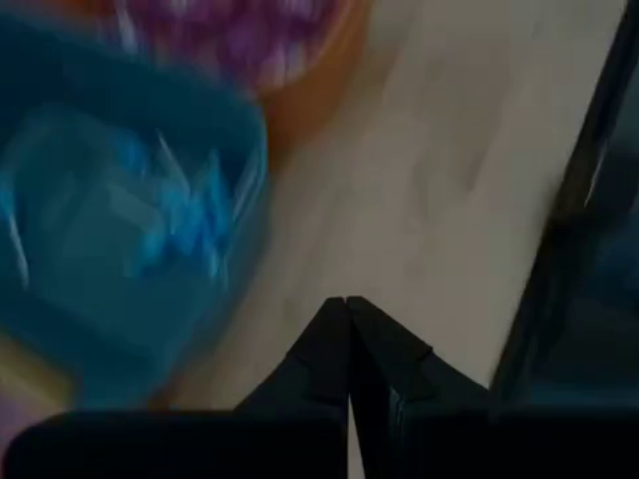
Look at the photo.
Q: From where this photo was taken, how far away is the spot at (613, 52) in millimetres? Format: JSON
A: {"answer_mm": 343}
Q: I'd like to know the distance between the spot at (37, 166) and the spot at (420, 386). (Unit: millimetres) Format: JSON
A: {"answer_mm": 394}
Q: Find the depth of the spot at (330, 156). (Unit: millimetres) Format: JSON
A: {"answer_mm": 340}
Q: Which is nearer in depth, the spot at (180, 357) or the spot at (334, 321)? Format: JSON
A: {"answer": "spot at (334, 321)"}
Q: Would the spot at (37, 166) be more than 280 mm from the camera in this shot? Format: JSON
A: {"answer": true}
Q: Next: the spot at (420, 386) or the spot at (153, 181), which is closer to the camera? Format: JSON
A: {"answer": "spot at (420, 386)"}
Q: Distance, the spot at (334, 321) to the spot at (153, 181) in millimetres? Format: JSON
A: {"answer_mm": 296}
